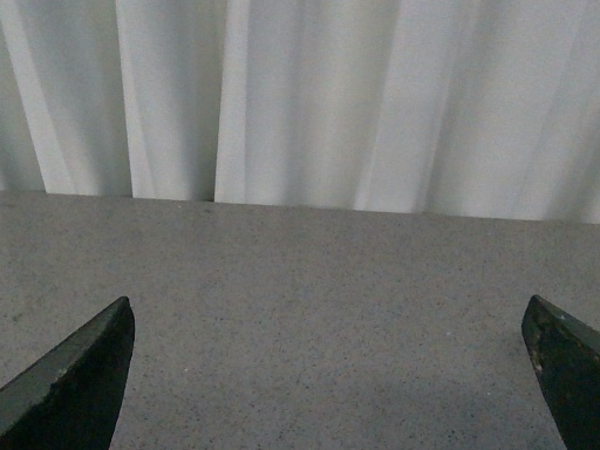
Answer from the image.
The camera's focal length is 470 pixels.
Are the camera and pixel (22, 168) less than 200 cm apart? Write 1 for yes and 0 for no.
1
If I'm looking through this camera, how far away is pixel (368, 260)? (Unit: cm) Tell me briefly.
In camera coordinates, pixel (368, 260) has a depth of 57.9 cm.
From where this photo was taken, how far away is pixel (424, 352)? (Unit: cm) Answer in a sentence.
From where the picture was taken, pixel (424, 352) is about 45.6 cm away.
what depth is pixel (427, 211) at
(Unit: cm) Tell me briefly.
Pixel (427, 211) appears at a camera distance of 69.5 cm.
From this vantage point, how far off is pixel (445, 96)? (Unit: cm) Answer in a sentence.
The estimated depth of pixel (445, 96) from the camera is 58.0 cm.
